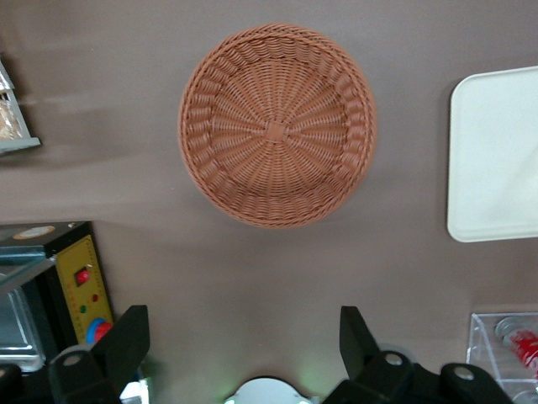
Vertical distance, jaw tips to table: 0.404m
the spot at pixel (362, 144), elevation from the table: 0.047m
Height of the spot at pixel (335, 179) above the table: 0.029m
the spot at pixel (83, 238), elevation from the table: 0.037m
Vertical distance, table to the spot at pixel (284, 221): 0.055m
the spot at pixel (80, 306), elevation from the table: 0.088m
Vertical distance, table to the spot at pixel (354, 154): 0.038m
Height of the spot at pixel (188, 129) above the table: 0.050m
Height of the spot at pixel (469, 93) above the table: 0.000m
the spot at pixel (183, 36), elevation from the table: 0.000m
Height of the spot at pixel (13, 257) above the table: 0.128m
